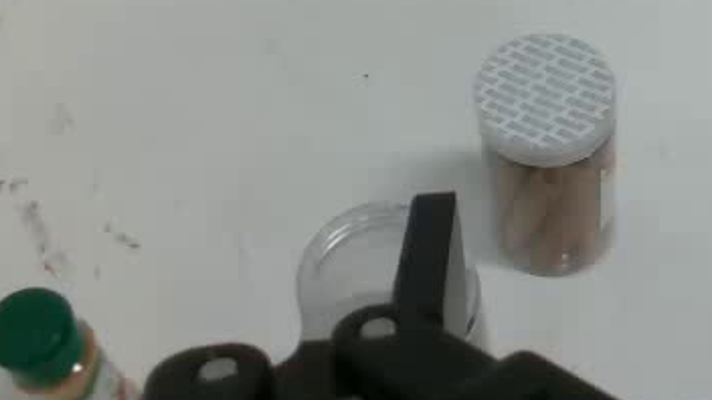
The white patterned lid at pixel 545,89 is at a depth of 544 mm.
Side to side, the width of the white patterned lid at pixel 545,89 is about 62 mm.
